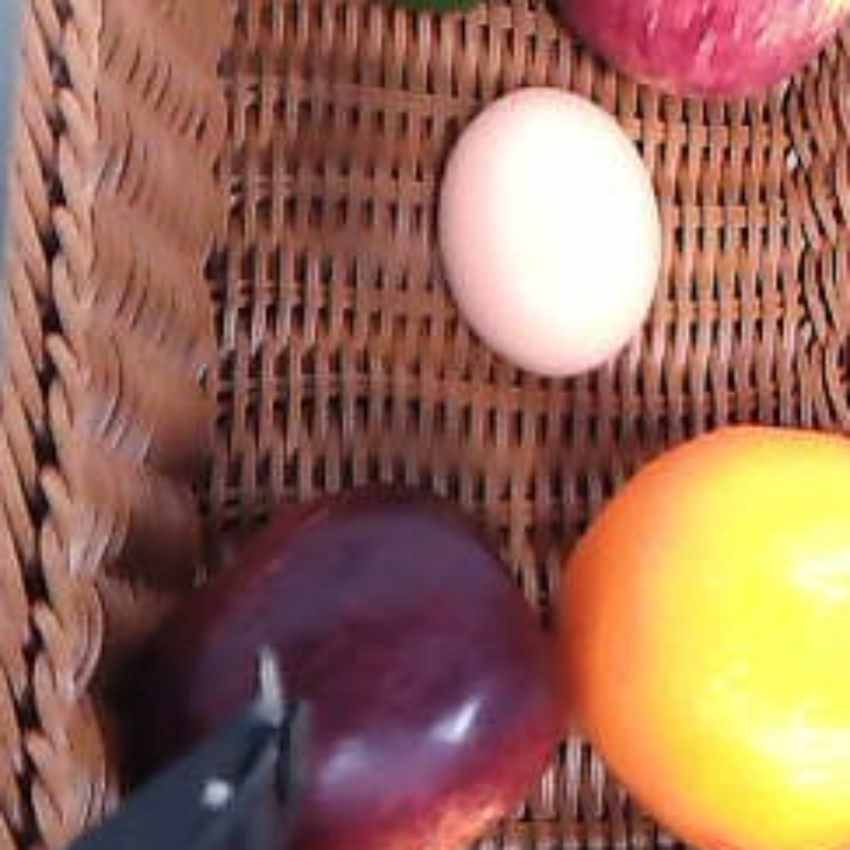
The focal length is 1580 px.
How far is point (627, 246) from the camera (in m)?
0.301
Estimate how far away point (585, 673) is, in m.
0.272
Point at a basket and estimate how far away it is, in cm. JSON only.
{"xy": [236, 344], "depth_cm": 30.9}
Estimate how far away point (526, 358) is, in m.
0.302
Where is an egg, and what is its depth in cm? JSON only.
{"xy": [547, 187], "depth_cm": 30.0}
